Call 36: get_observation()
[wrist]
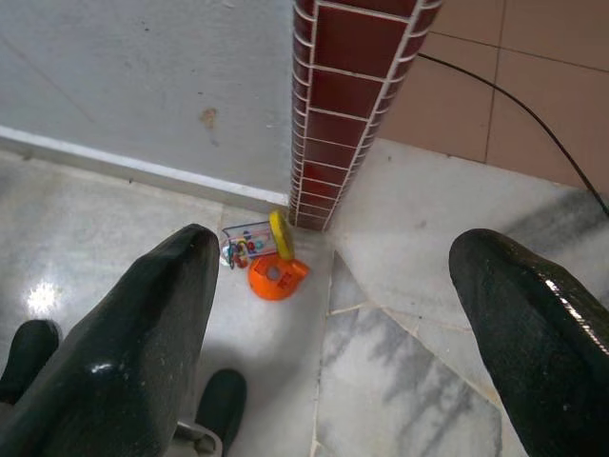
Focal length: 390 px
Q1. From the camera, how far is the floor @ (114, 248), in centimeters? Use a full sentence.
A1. The distance between the lens and the floor @ (114, 248) is 68.2 cm.

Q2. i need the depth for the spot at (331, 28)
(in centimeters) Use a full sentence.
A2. The spot at (331, 28) appears at a camera distance of 21.2 cm.

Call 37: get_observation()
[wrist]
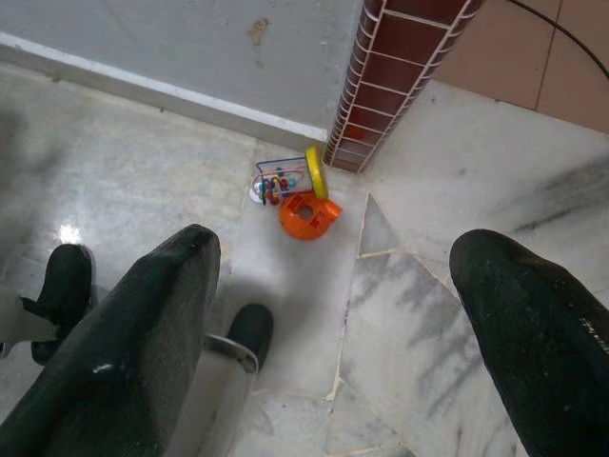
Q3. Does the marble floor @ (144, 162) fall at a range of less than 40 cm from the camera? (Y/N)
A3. N

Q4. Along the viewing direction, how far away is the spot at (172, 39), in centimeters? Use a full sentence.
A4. The spot at (172, 39) lies at roughly 45.7 cm from the camera.

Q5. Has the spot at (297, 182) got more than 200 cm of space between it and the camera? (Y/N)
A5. N

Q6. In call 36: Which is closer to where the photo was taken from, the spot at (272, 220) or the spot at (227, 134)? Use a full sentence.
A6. Looking at the spot at (272, 220) and the spot at (227, 134), what sits nearer the lens is the spot at (227, 134).

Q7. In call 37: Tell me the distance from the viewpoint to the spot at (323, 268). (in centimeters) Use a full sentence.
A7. The picture puts the spot at (323, 268) at a depth of 66.5 cm.

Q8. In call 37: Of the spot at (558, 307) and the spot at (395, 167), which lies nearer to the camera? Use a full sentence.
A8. Of the spot at (558, 307) and the spot at (395, 167), nearest the camera position is the spot at (558, 307).

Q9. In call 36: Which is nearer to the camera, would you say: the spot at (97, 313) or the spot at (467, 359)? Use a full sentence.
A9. Measured from the camera, the closer of the spot at (97, 313) and the spot at (467, 359) is the spot at (97, 313).

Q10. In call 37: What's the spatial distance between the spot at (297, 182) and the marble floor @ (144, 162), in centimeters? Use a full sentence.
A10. Going straight from the spot at (297, 182) to the marble floor @ (144, 162) covers 27.4 cm.

